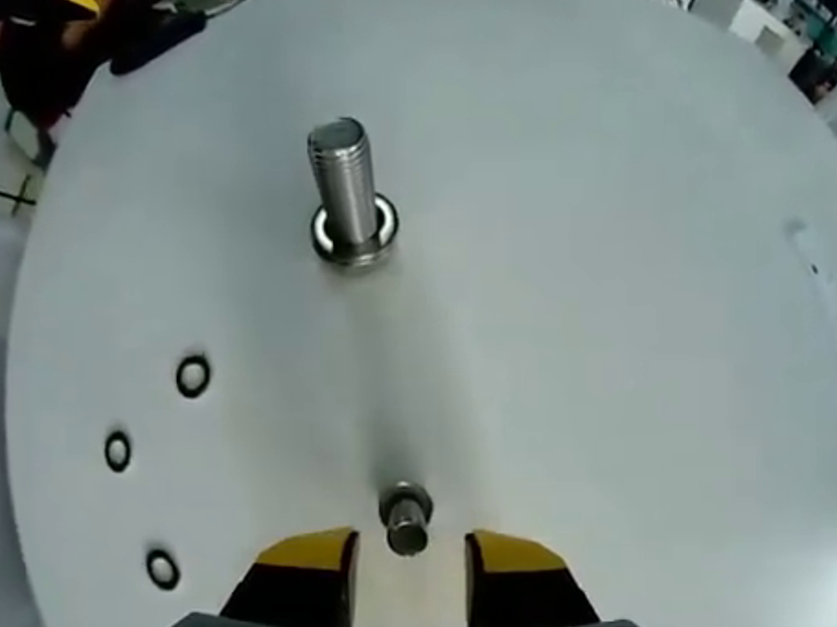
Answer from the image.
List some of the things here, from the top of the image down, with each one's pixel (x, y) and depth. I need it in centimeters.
1. large silver metal bolt: [354, 225], 13.3 cm
2. large silver metal bolt: [405, 510], 12.4 cm

